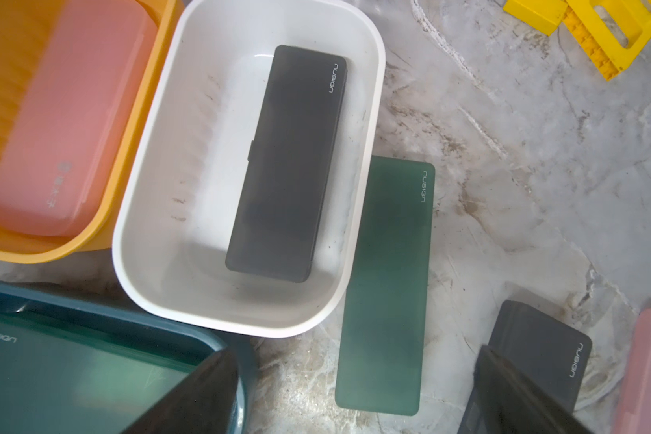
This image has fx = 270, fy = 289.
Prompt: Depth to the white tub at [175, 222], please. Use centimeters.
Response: about 23cm

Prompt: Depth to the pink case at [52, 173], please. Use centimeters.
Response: about 22cm

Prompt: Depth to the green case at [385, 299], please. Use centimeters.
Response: about 22cm

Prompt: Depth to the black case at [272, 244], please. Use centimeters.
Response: about 22cm

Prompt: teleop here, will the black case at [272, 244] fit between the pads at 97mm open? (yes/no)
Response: yes

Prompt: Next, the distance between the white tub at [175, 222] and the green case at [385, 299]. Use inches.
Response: about 7in

